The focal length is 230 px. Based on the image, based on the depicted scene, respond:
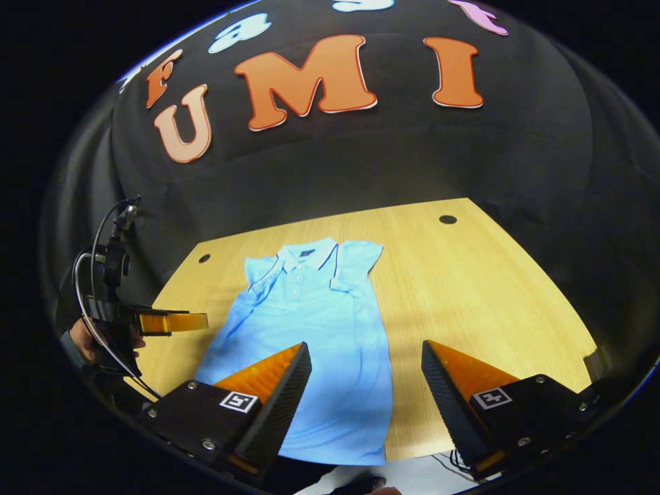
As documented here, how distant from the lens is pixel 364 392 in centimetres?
23.6

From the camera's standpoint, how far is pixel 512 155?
44.3cm

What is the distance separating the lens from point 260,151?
563mm

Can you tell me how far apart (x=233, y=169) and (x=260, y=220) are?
0.731ft

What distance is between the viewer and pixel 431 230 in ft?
1.693

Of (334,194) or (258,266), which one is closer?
(258,266)

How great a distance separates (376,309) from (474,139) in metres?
0.588

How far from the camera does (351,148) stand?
54.2cm

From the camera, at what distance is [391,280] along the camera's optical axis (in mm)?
412

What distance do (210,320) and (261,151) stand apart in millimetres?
518

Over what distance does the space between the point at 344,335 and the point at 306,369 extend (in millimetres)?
216

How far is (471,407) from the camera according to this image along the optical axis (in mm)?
52

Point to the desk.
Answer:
(484, 296)

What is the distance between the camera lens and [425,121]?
1.493 ft

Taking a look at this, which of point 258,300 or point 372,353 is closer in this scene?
point 372,353

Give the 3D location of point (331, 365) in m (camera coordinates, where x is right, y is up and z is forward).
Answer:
(-0.004, -0.200, 0.287)

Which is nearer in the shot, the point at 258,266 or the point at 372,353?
the point at 372,353

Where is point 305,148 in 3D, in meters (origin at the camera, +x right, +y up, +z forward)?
(-0.076, 0.311, 0.553)
